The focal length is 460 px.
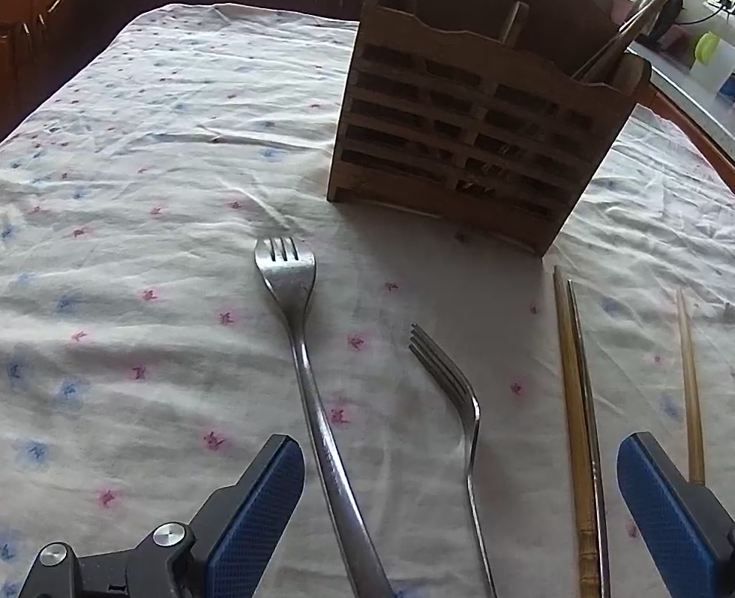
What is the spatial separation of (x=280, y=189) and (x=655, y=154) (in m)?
0.513

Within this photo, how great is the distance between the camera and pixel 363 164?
28.7 cm

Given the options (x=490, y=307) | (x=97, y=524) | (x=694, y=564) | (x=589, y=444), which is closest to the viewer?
(x=694, y=564)

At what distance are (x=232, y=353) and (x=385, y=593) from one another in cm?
12.4

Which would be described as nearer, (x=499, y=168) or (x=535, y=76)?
(x=535, y=76)

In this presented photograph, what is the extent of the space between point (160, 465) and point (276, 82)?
36.6cm

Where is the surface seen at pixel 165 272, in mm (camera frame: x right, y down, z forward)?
(-110, -15, 236)

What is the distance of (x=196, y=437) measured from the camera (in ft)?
0.593

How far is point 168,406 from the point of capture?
0.613ft

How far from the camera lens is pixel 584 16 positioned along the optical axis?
0.243 m

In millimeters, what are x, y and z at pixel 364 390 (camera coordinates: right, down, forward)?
(-2, 42, 213)

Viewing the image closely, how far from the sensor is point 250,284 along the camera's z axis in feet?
0.794

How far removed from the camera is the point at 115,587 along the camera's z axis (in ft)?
0.211

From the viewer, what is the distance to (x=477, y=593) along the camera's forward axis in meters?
0.155

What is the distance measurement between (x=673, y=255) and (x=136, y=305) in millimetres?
422

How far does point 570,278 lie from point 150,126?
0.343m

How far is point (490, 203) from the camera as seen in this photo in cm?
29.2

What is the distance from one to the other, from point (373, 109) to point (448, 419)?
0.581 ft

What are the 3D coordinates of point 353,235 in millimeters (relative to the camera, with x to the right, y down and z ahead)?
(-9, -38, 286)

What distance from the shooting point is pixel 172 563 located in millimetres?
68

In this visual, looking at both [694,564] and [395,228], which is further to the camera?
[395,228]

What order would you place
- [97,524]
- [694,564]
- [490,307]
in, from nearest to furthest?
[694,564], [97,524], [490,307]

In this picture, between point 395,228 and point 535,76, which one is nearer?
point 535,76
